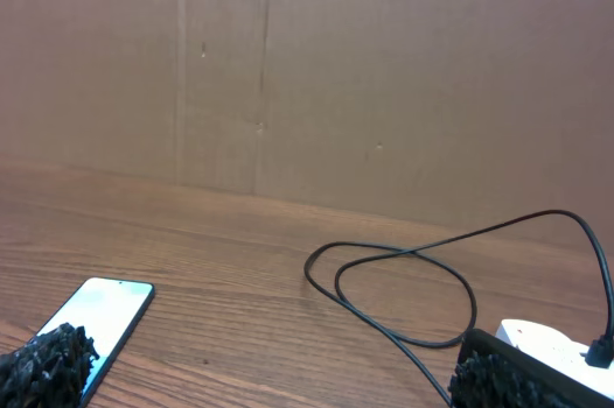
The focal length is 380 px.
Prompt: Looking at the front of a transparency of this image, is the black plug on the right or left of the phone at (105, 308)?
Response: right

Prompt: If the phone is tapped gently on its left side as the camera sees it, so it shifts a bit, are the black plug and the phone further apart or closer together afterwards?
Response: closer together

